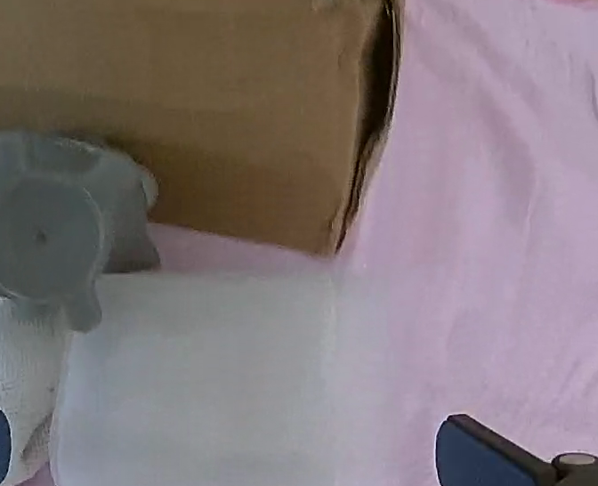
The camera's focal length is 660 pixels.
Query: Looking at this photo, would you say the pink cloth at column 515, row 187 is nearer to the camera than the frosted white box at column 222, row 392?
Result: No
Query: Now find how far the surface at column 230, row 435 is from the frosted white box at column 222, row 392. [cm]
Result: 1 cm
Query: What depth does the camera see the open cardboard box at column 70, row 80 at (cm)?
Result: 17 cm
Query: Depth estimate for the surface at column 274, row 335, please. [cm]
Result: 16 cm
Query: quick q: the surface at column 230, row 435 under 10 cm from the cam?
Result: No
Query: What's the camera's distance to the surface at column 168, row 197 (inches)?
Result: 8 in
